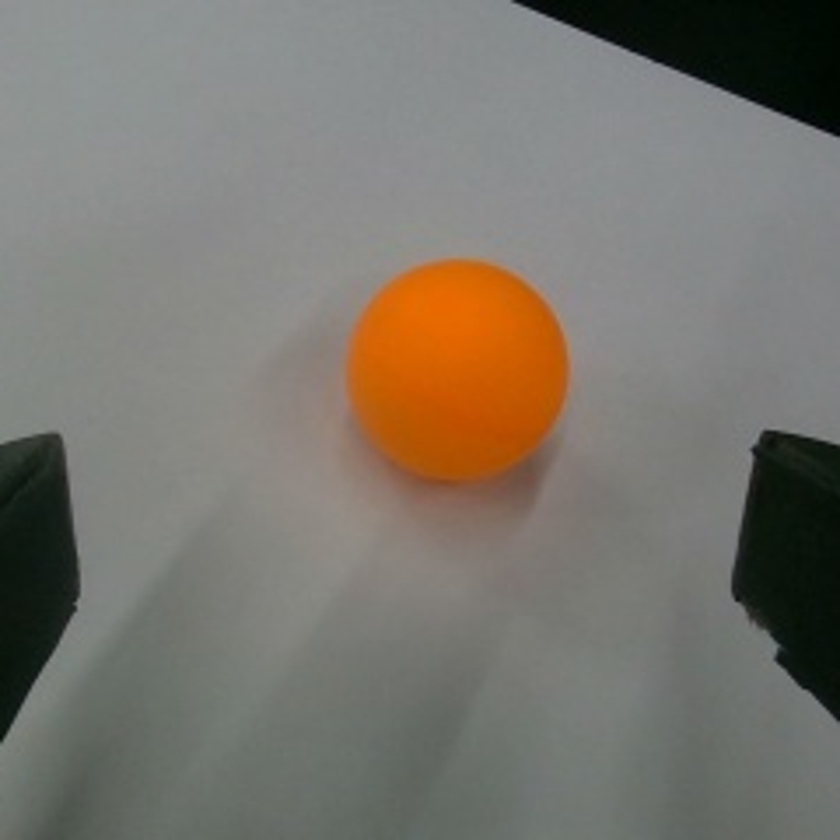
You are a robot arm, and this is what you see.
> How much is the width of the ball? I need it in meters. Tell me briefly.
Just about 0.038 m.
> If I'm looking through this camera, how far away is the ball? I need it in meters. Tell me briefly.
It's roughly 0.124 m from the lens.
